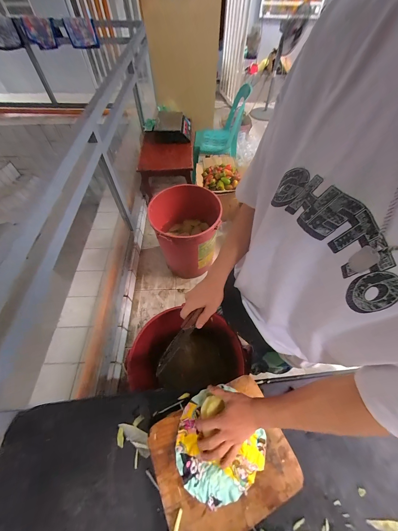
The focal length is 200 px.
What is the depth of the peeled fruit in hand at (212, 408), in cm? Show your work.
Endpoints: (211, 394), (211, 416)
Physical size ≈ 5.2 cm
Apparent size = 416 − 394 = 22 px
Depth = focal length × physical size / apparent size = 200 × 5.2 / 22 = 47.3 cm
